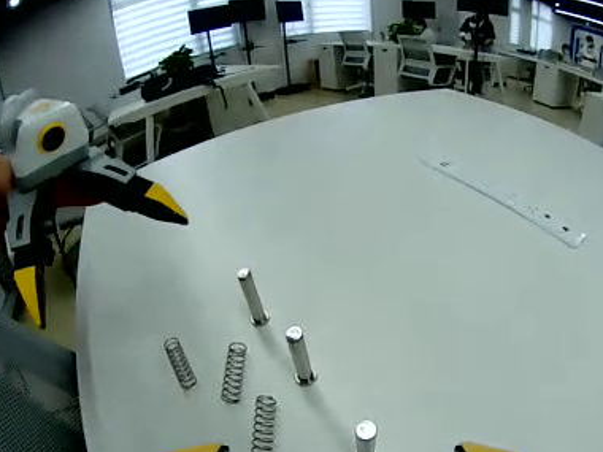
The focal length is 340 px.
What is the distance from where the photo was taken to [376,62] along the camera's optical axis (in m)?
3.673

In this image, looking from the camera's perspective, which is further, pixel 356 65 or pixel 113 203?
pixel 356 65

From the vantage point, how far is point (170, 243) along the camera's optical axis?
445 millimetres

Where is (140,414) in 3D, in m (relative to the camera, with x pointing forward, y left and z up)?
(0.233, 0.147, -0.153)

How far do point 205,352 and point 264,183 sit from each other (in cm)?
32.6

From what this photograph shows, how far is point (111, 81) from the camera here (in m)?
3.602

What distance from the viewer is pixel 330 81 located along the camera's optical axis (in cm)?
458.9

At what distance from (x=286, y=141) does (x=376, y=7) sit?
553.5cm

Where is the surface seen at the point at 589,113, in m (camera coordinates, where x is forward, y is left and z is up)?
(1.711, -2.058, 1.001)

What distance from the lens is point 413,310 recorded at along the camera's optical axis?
0.288 metres

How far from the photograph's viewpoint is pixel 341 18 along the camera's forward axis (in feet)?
15.232

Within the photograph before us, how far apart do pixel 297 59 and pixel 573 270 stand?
5.145 meters

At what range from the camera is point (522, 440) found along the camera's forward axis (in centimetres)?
16.5

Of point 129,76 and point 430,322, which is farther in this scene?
point 129,76

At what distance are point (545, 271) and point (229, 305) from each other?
34.9cm

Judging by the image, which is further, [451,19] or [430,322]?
[451,19]

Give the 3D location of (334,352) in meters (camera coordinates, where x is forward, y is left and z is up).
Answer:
(0.263, -0.026, -0.105)

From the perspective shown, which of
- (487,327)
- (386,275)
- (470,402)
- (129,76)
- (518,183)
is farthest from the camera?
(129,76)

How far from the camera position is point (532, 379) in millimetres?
203

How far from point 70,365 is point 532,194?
2.247 ft

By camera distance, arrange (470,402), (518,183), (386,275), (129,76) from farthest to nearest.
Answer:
1. (129,76)
2. (518,183)
3. (386,275)
4. (470,402)

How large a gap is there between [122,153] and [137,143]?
0.401ft

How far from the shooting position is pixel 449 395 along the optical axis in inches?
8.31
